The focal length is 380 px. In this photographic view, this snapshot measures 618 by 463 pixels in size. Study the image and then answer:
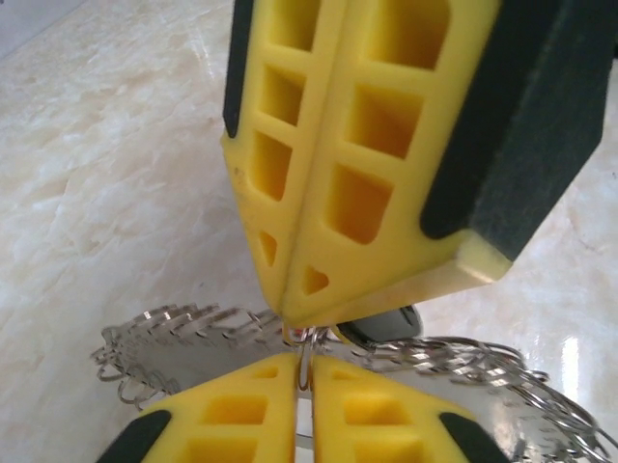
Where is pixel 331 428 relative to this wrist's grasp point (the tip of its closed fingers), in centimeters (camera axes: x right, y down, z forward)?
(0.4, -0.3, -3.4)

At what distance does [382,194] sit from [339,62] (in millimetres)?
20

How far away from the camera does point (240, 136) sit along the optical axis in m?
0.072

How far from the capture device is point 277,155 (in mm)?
72

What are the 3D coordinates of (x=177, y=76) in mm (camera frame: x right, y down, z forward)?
(-136, -172, 410)

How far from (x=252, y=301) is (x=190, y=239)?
72mm

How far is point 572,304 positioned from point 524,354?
0.045 m

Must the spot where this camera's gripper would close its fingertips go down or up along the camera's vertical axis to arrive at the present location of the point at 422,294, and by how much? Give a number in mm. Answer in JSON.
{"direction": "up", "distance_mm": 25}

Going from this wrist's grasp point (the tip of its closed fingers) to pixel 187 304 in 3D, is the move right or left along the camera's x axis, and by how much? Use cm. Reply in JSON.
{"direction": "left", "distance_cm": 7.4}

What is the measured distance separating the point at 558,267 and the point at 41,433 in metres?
0.317

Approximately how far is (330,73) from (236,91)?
0.078 feet

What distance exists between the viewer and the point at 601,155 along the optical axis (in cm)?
27.9

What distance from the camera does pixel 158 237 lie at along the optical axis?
11.09 inches

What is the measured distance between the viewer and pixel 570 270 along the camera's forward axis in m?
0.230

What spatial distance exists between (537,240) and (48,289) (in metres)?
0.333

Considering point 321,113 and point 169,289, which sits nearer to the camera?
point 321,113

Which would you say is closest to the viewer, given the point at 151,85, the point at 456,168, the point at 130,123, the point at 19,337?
the point at 456,168

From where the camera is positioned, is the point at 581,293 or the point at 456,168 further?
the point at 581,293

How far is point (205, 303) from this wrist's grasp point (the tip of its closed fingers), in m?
0.165

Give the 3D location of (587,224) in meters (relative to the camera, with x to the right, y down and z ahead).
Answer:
(0.187, -0.007, 0.247)

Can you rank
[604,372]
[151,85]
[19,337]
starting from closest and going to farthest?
[604,372] → [19,337] → [151,85]

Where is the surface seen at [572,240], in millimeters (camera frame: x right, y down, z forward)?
(173, 4, 241)

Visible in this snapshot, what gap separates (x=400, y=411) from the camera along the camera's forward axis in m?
0.069

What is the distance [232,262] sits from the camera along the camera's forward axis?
0.261 m

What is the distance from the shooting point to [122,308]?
0.819ft

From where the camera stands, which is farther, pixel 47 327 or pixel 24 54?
pixel 24 54

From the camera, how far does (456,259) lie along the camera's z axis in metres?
0.046
